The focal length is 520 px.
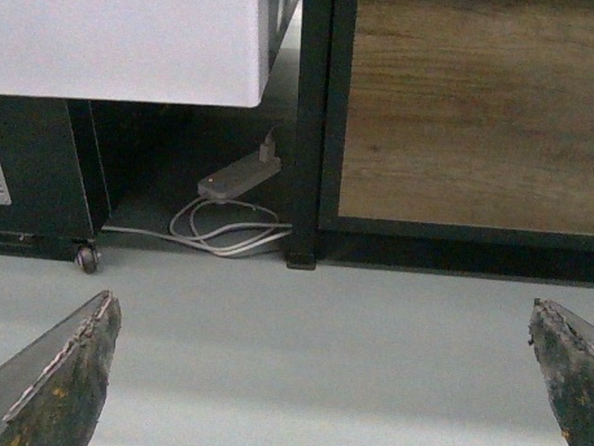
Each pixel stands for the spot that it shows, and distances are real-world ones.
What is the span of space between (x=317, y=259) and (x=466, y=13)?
46.5 cm

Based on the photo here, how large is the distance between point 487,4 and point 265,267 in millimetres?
541

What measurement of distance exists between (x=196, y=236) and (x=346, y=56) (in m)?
0.429

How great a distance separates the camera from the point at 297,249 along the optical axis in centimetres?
90.4

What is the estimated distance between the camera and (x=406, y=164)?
0.843 metres

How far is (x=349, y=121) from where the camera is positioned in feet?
2.567

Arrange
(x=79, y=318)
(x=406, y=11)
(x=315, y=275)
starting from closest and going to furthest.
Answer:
(x=79, y=318)
(x=406, y=11)
(x=315, y=275)

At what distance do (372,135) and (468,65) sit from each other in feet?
0.568

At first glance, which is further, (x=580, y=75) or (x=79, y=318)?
(x=580, y=75)

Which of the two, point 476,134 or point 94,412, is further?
point 476,134

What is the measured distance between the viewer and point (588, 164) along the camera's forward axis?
0.821 meters

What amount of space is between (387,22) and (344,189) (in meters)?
0.265

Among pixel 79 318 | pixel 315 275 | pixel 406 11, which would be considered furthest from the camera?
pixel 315 275

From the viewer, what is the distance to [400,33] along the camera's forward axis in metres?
0.730

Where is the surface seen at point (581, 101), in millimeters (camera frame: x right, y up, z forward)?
(418, 179, 764)

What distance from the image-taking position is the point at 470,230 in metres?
0.878

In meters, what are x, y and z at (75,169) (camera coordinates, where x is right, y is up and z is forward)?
(-0.366, 0.089, 0.837)

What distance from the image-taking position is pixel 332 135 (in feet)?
2.579

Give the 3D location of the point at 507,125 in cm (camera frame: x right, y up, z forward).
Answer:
(32.1, 15.0, 79.1)

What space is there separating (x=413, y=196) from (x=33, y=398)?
82.5cm

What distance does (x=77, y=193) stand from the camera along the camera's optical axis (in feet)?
2.817

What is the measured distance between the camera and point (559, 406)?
0.093 meters
